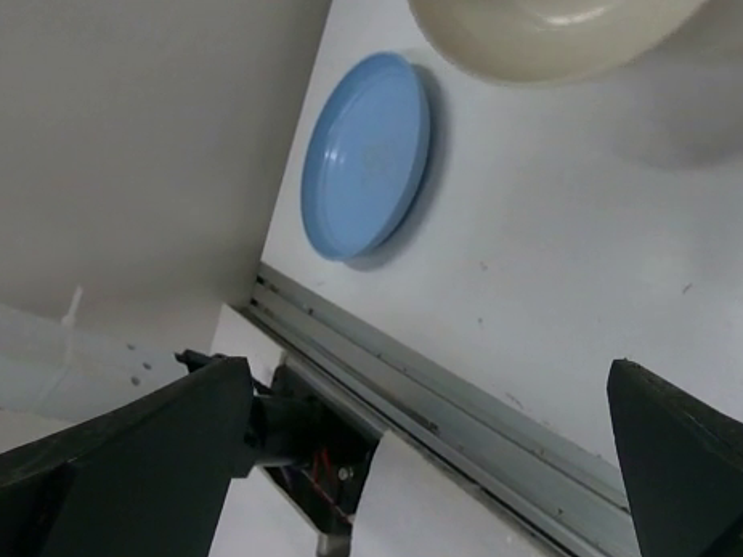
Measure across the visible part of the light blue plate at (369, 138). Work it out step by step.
Physical size ≈ 19.5 cm
Edge pixels: (333, 258), (400, 57)
Size in the image = √((400 - 333)² + (258 - 57)²) = 212 px
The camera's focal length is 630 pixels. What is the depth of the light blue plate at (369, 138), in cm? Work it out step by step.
Distance = focal length × physical size / size in the image = 630 × 19.5 / 212 = 57.9 cm
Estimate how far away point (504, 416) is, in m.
0.427
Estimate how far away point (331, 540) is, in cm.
56.1
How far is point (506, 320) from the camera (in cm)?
43.9
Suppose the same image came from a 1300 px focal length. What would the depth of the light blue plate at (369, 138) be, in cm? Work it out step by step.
Distance = focal length × physical size / size in the image = 1300 × 19.5 / 212 = 119.6 cm
